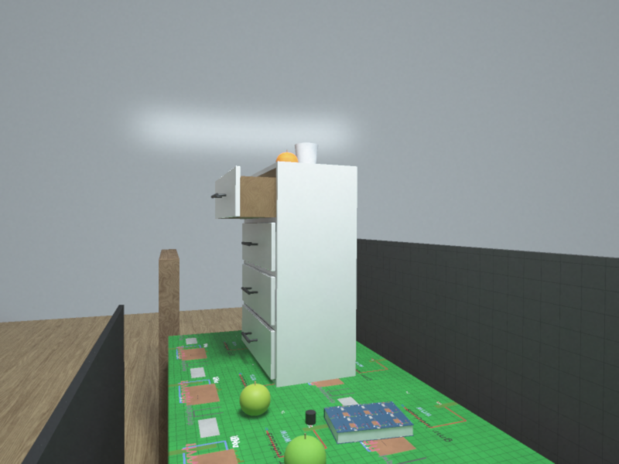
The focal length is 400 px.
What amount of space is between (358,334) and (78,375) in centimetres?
127.2

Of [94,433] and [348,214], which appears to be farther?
[348,214]

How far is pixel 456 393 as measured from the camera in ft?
4.084

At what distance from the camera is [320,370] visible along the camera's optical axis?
1204 mm

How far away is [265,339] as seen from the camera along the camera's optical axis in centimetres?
123.5

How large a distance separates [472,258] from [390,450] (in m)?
0.602

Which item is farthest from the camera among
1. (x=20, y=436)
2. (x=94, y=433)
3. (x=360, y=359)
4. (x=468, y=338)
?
(x=20, y=436)

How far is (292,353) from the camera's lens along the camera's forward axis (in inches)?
46.11

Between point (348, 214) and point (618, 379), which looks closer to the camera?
point (618, 379)

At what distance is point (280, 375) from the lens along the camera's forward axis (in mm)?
1159

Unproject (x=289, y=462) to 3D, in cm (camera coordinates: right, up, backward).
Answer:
(-3.5, -41.4, -71.4)

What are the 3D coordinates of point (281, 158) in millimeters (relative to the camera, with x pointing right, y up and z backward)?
(-97, 252, -1374)

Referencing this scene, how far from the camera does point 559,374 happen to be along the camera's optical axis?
3.011 feet

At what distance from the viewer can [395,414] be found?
37.08 inches

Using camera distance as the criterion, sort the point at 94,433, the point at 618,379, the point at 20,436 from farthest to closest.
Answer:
the point at 20,436 > the point at 94,433 > the point at 618,379

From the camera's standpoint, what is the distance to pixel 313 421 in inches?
36.93

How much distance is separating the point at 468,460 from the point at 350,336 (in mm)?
497

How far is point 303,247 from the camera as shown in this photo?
46.36 inches

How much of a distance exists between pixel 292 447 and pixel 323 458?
58mm

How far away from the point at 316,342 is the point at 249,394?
292 millimetres

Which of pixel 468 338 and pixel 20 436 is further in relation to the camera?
pixel 20 436

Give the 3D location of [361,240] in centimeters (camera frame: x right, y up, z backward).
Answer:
(24.4, -4.1, -185.7)

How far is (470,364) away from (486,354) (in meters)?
0.081
